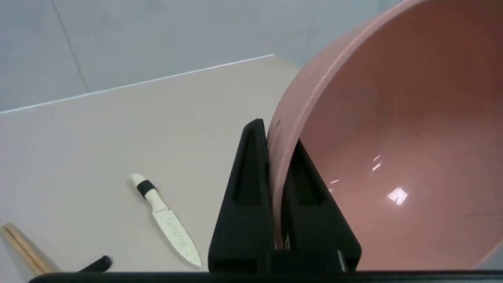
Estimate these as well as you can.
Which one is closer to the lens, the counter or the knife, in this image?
knife
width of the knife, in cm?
2.7
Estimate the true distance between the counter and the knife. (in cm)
34.9
